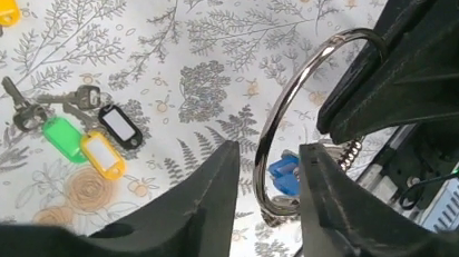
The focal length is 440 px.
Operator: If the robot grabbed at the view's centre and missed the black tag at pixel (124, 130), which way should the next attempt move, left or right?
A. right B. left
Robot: B
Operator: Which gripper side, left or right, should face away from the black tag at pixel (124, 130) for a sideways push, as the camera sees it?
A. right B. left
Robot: A
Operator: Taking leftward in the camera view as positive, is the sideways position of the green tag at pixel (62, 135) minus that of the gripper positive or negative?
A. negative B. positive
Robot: B
